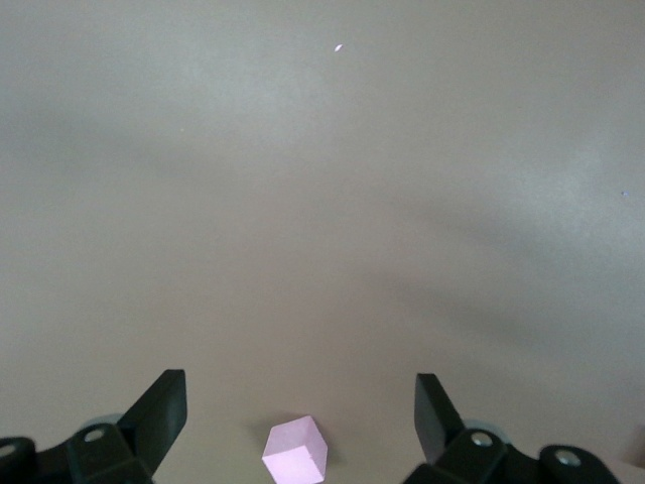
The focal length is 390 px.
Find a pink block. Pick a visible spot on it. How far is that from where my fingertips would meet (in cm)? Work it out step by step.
Where the fingertips would meet: at (301, 394), depth ≈ 16.4 cm
Pink block: at (294, 456), depth ≈ 50.0 cm
Forward = object depth − fingertip depth = 50.0 − 16.4 = 33.6 cm
Right of the fingertips ≈ -3.0 cm
Down from the fingertips ≈ 20.8 cm
Distance = √(forward² + right² + down²) = √(33.6² + (-3.0)² + 20.8²) = 39.6 cm
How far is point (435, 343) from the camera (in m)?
0.506
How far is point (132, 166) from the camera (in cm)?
48.7
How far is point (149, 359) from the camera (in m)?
0.556
